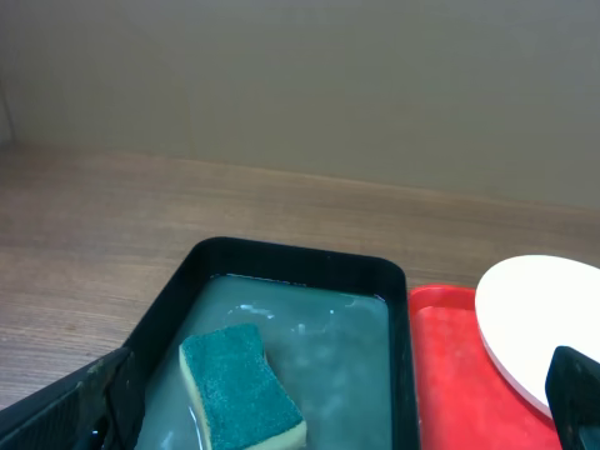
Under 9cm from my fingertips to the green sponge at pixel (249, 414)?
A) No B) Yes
A) No
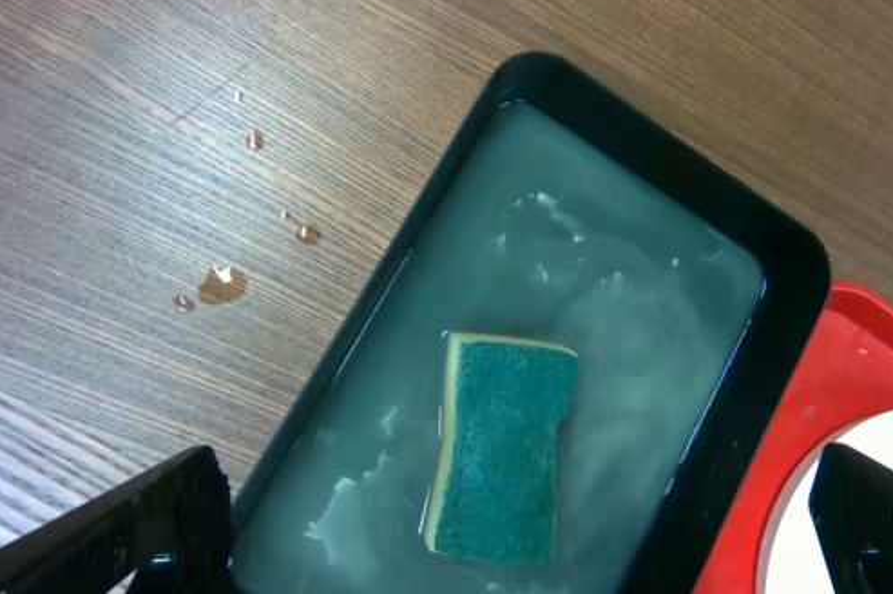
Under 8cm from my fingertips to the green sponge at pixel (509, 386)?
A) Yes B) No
B) No
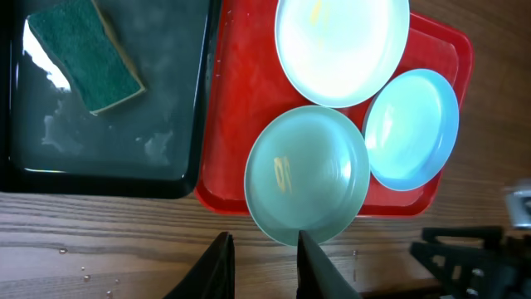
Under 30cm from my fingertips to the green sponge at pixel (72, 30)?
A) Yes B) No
A) Yes
